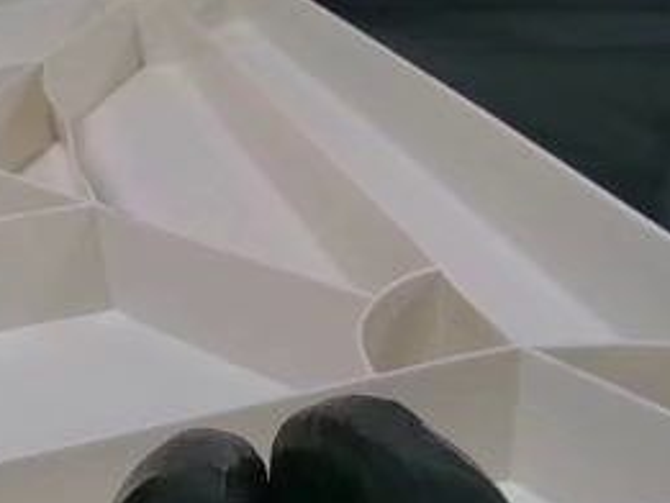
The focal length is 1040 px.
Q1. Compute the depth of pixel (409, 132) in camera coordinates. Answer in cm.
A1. 31.5 cm

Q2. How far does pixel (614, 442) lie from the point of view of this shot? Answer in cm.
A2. 17.3 cm

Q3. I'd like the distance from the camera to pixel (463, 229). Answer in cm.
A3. 27.0 cm

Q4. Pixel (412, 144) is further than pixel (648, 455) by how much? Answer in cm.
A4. 14.1 cm

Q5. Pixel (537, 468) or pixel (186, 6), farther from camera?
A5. Pixel (186, 6)

